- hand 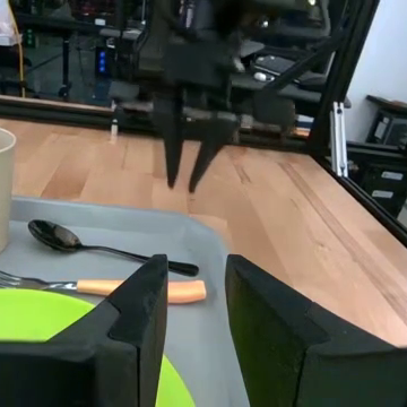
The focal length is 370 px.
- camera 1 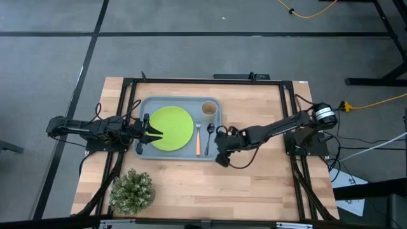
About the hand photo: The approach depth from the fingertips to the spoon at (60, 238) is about 23.0cm.
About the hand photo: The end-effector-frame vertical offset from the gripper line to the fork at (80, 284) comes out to 11.7cm down.
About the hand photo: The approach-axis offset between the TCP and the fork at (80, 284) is 17.9cm.
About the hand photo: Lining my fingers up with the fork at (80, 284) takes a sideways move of 8.2cm to the left.
